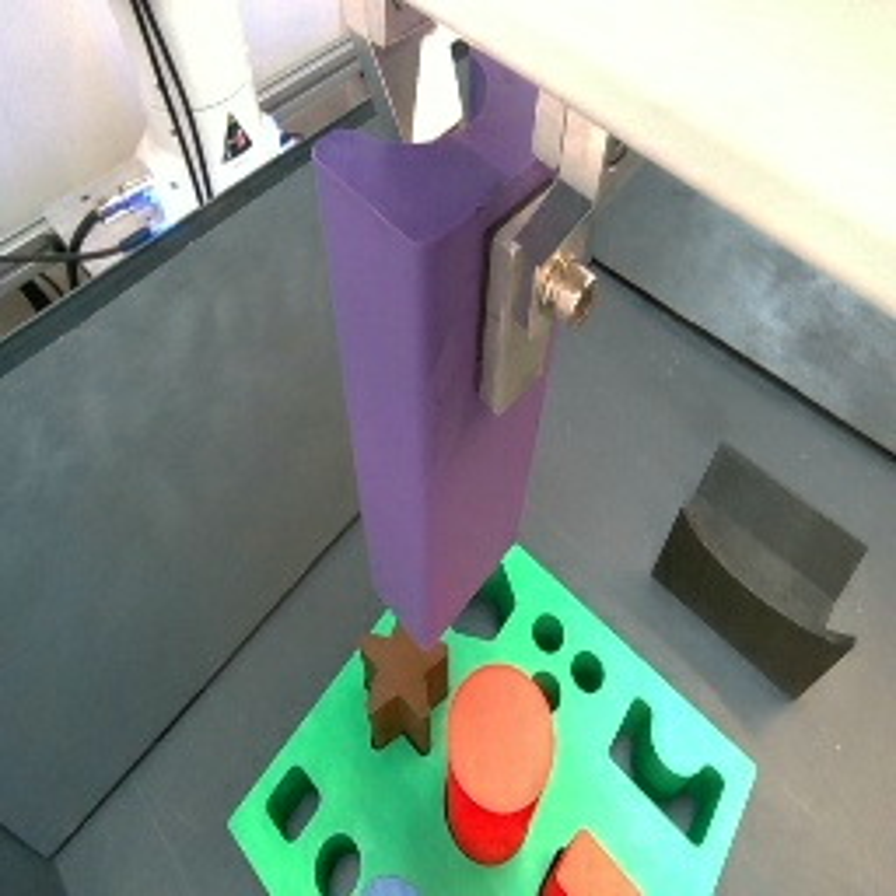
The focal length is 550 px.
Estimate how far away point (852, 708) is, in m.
0.398
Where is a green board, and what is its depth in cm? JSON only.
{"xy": [670, 726], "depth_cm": 34.7}
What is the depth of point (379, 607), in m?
0.443
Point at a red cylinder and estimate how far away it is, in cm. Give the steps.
Position in the image: (498, 757)
Edge pixels: (449, 764), (551, 764)
Apparent size = 551 - 449 = 102 px
Real size: about 4.5 cm
Distance = focal length * real size / apparent size = 550 * 4.5 / 102 = 24.3 cm
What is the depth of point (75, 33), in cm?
67.9
